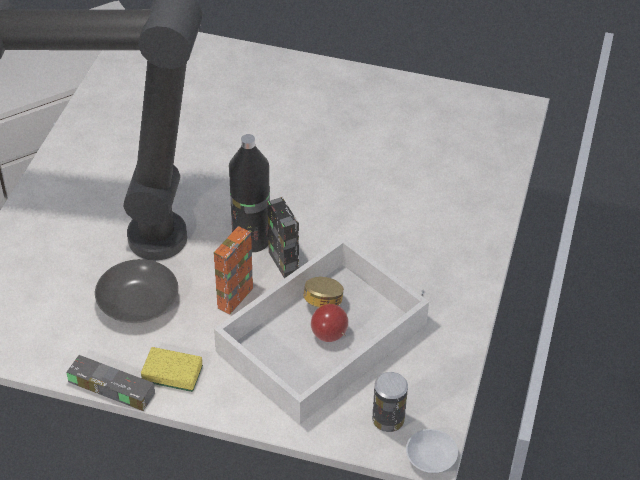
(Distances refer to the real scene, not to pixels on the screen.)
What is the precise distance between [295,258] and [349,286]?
0.446 ft

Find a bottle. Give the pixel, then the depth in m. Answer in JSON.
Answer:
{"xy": [250, 192], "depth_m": 2.815}

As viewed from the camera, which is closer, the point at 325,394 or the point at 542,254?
the point at 325,394

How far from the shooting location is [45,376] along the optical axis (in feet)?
8.897

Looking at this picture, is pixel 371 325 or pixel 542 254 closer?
pixel 371 325

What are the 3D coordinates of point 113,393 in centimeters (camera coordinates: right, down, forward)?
(-42.2, 31.4, 265.4)

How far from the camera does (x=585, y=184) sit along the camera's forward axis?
4.310 meters

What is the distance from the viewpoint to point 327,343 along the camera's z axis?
2777 mm

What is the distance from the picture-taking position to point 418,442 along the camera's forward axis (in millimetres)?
2601

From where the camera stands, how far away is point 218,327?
2.711m

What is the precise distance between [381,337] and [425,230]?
40.3 cm

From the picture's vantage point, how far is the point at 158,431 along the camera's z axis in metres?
3.619

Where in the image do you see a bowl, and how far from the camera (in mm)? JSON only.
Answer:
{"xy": [431, 450], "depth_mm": 2595}

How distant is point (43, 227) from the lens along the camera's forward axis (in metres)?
3.002

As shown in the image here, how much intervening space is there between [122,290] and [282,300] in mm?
358

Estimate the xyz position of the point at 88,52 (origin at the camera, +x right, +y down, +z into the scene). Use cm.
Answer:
(-63.0, -51.0, 353.5)

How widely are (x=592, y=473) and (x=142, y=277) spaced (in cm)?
142.5

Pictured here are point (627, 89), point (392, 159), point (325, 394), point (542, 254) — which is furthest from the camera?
point (627, 89)

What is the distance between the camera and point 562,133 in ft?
14.695
